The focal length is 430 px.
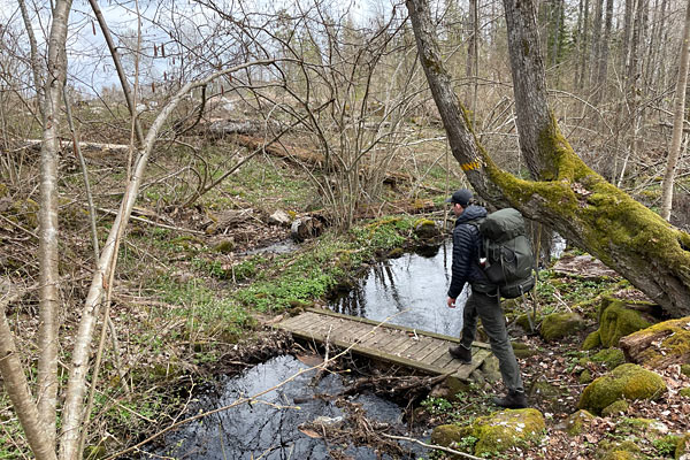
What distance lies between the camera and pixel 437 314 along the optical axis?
7844 mm

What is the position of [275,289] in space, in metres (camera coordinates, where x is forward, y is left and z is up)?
(8.27, 1.33, -1.14)

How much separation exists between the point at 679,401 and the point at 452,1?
8.19 meters

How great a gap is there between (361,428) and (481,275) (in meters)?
2.12

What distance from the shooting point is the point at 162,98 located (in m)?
5.48

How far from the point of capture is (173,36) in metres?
4.71

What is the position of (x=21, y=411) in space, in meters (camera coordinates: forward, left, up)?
(1.48, 1.11, -0.62)

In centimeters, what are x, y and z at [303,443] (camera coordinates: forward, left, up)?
(473, 46, -234)

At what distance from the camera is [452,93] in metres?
6.15

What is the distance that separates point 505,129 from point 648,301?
5.94m

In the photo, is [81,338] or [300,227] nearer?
[81,338]

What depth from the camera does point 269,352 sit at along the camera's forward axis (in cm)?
648

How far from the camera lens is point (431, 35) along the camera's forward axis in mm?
6117

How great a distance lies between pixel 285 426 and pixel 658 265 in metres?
4.57

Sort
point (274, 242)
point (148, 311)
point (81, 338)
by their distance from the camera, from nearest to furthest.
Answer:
point (81, 338) < point (148, 311) < point (274, 242)

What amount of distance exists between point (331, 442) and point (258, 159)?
14631mm

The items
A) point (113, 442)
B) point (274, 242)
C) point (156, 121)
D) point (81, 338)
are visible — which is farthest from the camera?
point (274, 242)

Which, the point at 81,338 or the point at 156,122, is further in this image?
the point at 156,122

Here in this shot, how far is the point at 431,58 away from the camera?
607 centimetres

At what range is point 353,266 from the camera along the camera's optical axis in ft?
32.8

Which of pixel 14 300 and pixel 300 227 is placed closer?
pixel 14 300

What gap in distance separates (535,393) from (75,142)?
4.98 metres

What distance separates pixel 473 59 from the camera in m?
12.3
